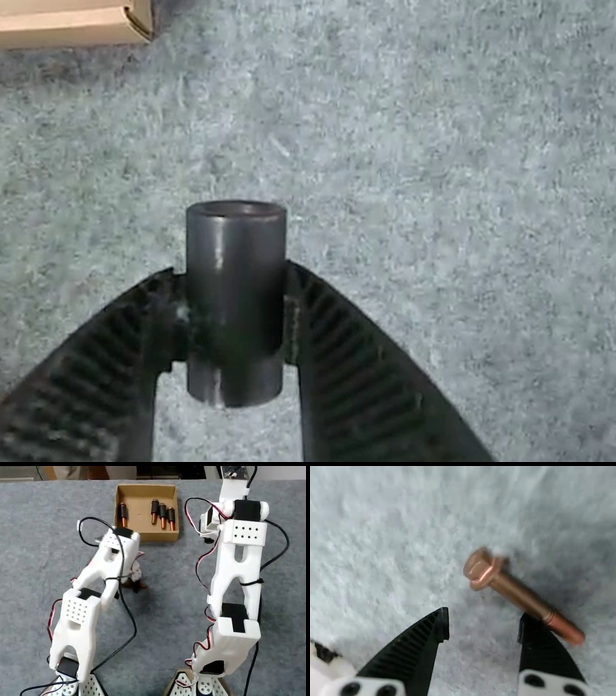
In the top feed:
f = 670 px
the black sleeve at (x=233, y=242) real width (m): 0.018
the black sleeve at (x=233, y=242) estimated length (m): 0.039
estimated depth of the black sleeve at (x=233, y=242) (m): 0.122
